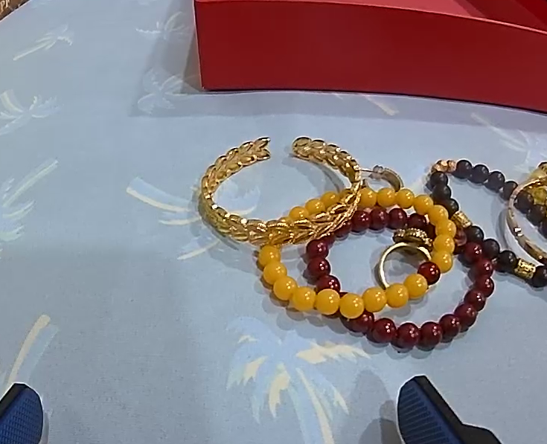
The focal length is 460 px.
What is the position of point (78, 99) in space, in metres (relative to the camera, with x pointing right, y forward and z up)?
(-0.101, 0.220, 0.066)

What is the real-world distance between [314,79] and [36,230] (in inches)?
5.91

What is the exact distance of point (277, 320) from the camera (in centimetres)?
13.7

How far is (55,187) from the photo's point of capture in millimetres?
173

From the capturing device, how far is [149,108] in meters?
0.213

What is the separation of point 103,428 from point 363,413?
72 mm

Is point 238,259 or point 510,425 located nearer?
point 510,425

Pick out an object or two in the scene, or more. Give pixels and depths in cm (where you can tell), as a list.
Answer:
- gold leaf cuff (254, 216): 16.6 cm
- yellow bead bracelet (316, 295)
- empty red box (395, 56): 21.5 cm
- dark red bead bracelet (425, 331)

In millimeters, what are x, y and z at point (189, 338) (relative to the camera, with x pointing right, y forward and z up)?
(-25, 131, -34)

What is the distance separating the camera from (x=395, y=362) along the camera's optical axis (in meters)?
0.129

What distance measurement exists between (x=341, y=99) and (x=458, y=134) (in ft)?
0.200

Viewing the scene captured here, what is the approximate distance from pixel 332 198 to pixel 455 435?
10.1 cm

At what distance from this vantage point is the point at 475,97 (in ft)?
0.754

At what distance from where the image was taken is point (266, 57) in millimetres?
215

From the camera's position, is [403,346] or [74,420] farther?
[403,346]

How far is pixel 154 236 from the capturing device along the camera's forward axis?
157 millimetres

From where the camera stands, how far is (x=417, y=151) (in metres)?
0.199

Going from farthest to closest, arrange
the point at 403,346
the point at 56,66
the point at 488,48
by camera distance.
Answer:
the point at 56,66
the point at 488,48
the point at 403,346
